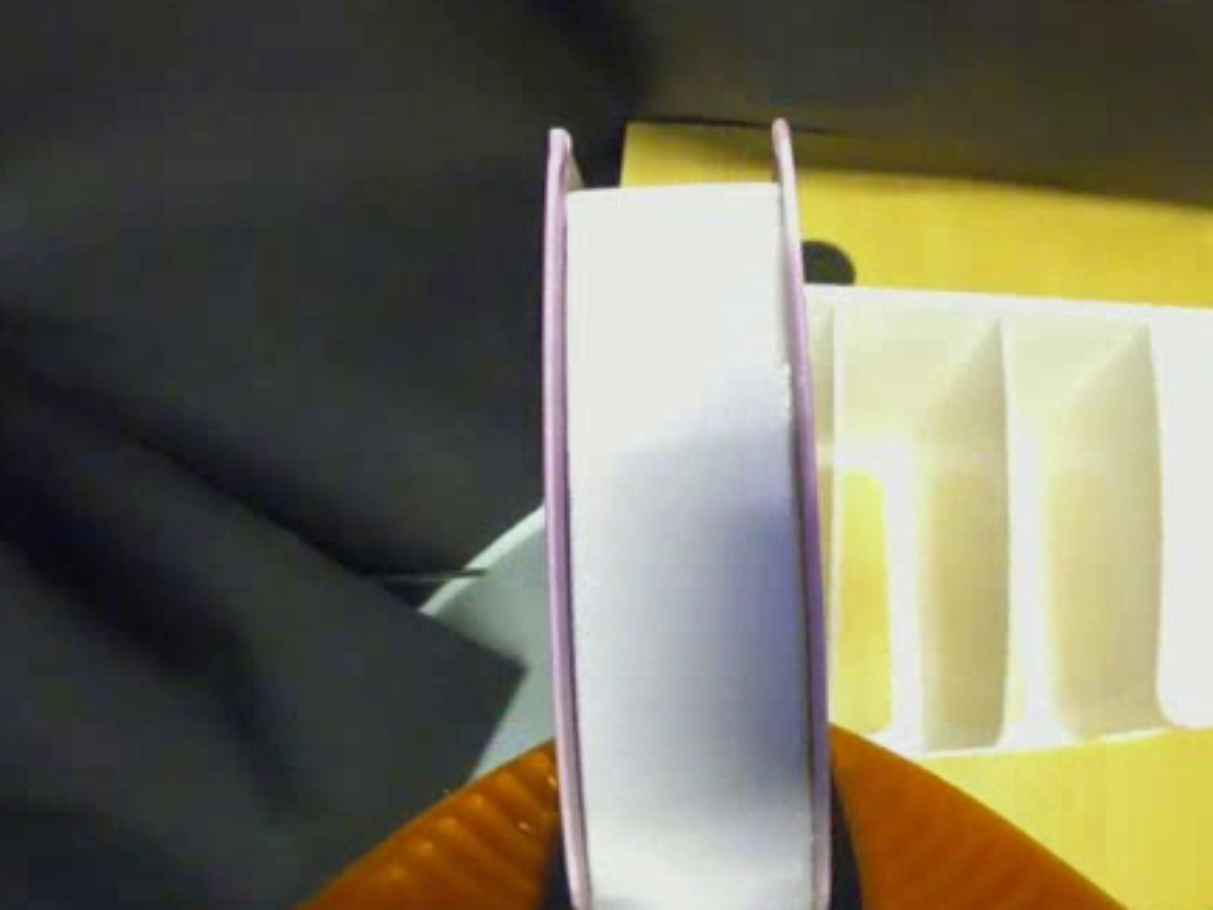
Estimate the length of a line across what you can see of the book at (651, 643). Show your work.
Actual size ≈ 3.5 cm
Edge pixels: (550, 647), (823, 637)
Apparent size = √((823 − 550)² + (647 − 637)²) = 273 px
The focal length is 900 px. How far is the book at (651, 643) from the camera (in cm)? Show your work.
Depth = focal length × actual size ÷ apparent size = 900 × 3.5 ÷ 273 = 11.5 cm
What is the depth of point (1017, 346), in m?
0.438
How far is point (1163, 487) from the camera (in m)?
0.395
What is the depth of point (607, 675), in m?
0.111
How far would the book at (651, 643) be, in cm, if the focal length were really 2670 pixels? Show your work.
Depth = focal length × actual size ÷ apparent size = 2670 × 3.5 ÷ 273 = 34.2 cm
